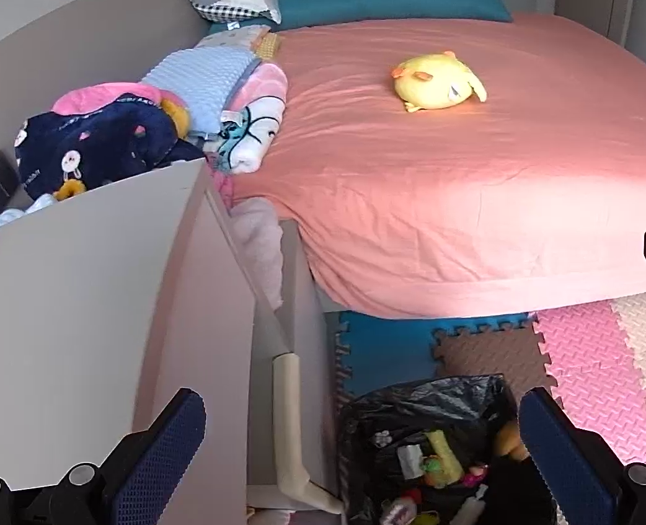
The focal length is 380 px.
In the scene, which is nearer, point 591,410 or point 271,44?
point 591,410

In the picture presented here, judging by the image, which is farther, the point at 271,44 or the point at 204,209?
the point at 271,44

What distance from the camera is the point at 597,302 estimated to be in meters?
0.92

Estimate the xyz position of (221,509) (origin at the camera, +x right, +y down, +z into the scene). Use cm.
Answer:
(-8.0, 17.8, 23.2)

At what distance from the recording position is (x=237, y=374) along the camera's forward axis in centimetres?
32.6

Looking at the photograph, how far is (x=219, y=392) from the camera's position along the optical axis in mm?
280

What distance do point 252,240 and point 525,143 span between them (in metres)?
0.60

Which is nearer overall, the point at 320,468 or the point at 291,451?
the point at 291,451

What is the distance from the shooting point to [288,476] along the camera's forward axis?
422 mm

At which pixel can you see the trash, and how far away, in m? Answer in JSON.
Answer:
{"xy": [423, 494], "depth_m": 0.694}

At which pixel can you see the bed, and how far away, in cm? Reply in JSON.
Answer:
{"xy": [485, 178], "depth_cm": 67.5}

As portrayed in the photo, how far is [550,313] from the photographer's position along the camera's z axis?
3.071 feet

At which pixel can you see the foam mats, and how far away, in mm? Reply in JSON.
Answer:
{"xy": [597, 376], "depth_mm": 783}

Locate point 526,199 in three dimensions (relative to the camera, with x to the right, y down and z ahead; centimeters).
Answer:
(39.6, -13.2, 67.1)

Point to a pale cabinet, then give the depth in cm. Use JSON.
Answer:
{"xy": [51, 364], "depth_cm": 19.3}

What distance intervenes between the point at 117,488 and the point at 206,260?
23.8cm

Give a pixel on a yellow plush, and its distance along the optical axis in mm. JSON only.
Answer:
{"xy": [438, 82], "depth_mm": 784}

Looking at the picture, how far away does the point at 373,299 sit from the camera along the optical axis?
2.810ft

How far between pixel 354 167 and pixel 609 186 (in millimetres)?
548

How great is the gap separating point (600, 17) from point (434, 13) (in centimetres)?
153.1

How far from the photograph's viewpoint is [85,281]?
0.23 metres

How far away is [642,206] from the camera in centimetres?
64.0
